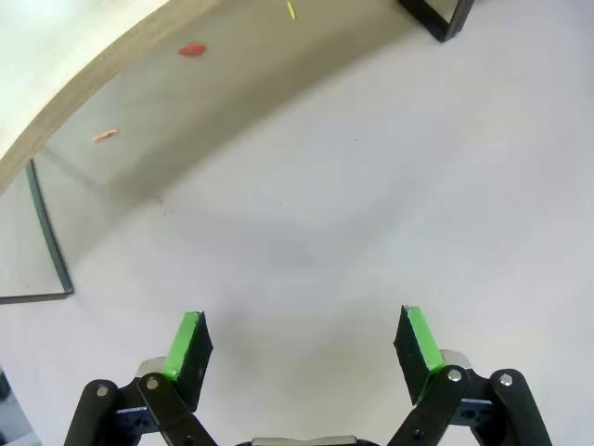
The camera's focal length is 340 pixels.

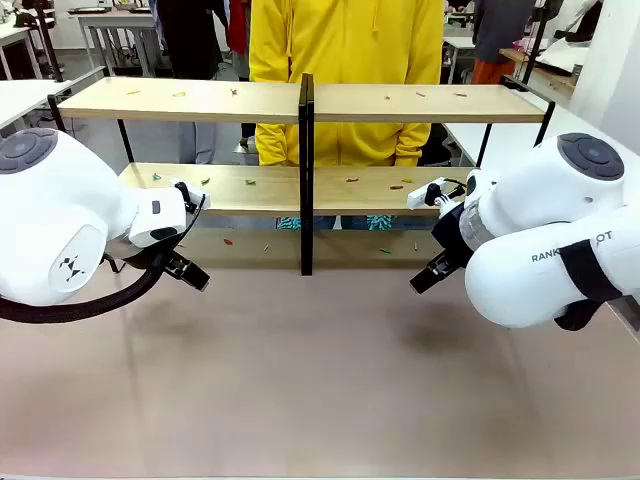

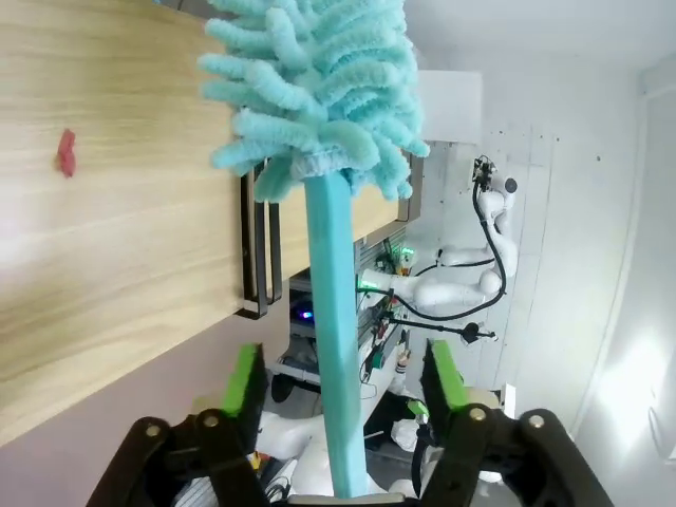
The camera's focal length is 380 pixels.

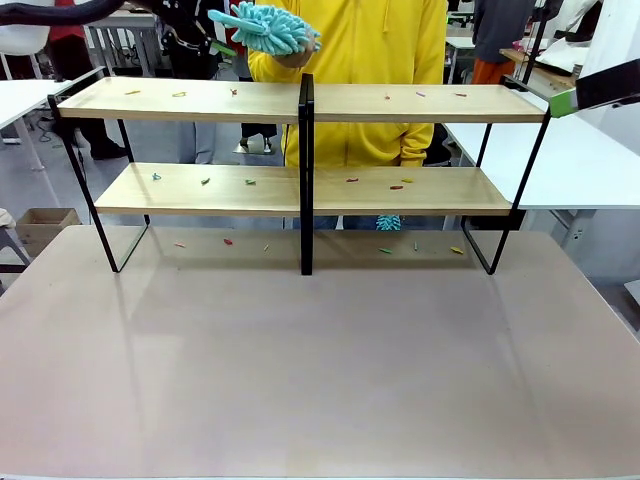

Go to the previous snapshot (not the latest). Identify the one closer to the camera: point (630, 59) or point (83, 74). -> point (83, 74)
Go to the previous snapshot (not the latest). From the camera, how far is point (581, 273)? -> approximately 287.3 centimetres
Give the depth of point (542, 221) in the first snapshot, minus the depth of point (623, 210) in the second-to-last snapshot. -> -232.6 centimetres
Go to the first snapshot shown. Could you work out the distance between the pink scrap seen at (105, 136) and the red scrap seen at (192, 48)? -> approximately 11.3 centimetres
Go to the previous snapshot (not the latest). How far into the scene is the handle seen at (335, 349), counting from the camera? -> approximately 11.9 centimetres
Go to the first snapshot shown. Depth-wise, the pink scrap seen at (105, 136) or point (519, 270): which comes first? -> point (519, 270)
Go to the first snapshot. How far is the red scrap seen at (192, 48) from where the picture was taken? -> approximately 26.5 centimetres
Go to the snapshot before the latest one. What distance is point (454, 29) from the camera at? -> approximately 238.5 centimetres
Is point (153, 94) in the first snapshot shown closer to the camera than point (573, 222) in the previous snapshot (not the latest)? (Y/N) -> Y
